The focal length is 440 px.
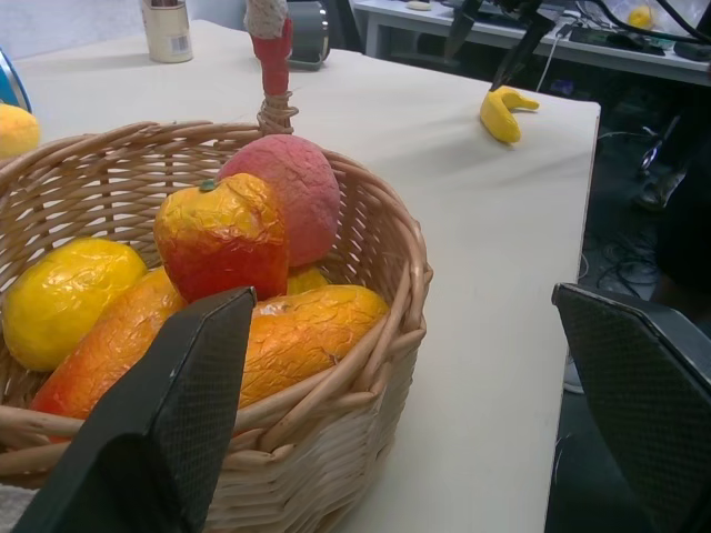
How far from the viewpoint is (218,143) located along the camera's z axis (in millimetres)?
251

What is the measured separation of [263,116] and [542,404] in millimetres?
213

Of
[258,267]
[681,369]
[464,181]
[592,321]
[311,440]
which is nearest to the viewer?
[681,369]

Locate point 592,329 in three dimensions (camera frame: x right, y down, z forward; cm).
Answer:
(4.8, 1.2, 8.7)

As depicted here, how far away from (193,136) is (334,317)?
15.2 cm

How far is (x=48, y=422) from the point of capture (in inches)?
3.72

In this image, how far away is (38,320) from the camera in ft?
0.59

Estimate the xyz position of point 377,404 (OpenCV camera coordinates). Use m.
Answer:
(0.007, 0.038, 0.127)

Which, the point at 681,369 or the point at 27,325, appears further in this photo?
the point at 27,325

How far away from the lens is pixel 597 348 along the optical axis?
8.5cm

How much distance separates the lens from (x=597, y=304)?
85 millimetres

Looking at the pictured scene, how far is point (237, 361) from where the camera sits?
0.294 feet

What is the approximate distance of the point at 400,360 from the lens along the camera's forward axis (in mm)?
142

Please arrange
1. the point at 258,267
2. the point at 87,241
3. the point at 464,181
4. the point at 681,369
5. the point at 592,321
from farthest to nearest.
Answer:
1. the point at 464,181
2. the point at 87,241
3. the point at 258,267
4. the point at 592,321
5. the point at 681,369

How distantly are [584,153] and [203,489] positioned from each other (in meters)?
0.56

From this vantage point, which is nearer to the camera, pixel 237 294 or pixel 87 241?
pixel 237 294

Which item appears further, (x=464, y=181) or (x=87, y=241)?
(x=464, y=181)

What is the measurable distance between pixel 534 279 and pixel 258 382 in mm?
254

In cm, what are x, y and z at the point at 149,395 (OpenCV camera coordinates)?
(-2.8, 1.7, 6.0)

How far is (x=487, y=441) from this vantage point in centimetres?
22.3

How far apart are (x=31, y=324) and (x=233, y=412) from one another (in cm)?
14.5

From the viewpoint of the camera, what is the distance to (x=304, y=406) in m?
0.10

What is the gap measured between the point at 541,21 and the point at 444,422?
363mm
